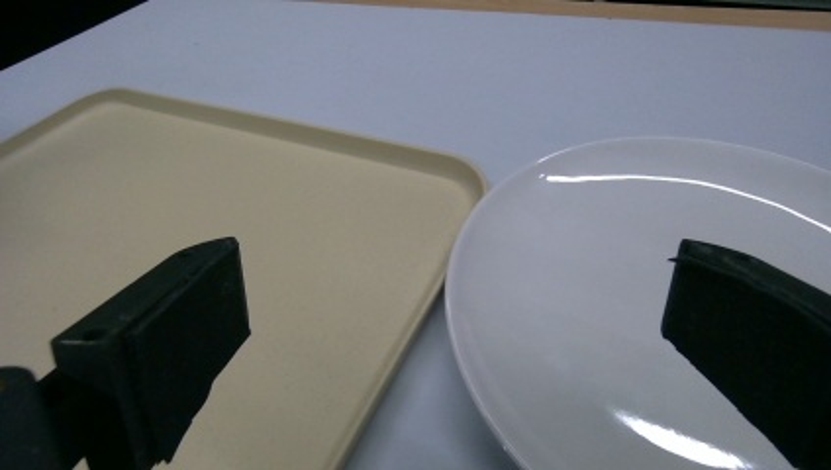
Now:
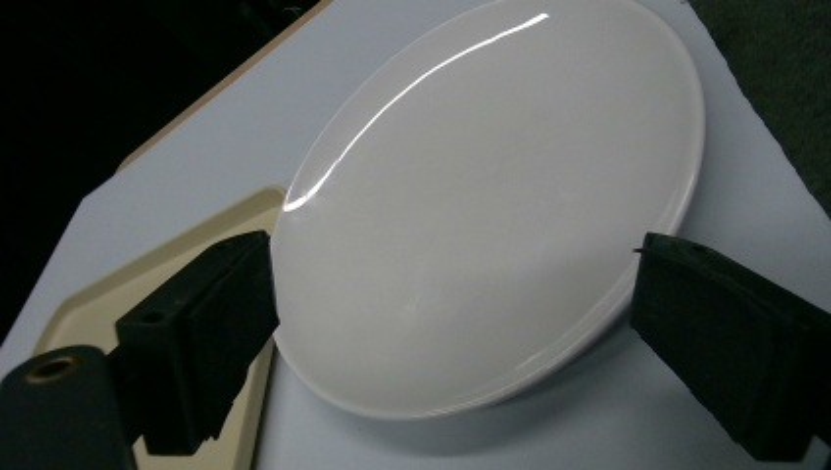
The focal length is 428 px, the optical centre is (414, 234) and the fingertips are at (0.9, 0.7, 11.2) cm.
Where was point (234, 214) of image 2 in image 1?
[397, 153]
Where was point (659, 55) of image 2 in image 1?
out of view
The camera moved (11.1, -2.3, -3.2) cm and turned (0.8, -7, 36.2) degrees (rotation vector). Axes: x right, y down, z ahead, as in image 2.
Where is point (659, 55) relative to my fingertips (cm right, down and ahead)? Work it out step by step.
Same point in image 1: out of view, so can't triangulate
Estimated depth ≈ 14.8 cm
Right of the camera ≈ 8.6 cm
Down from the camera ≈ -6.3 cm
From the fingertips = (right, down, depth) - fingertips = (8.6, -6.3, 14.8) - (0.9, 0.7, 11.2) = (7.7, -7.0, 3.6) cm
Would the fingertips close on that exact spot? no
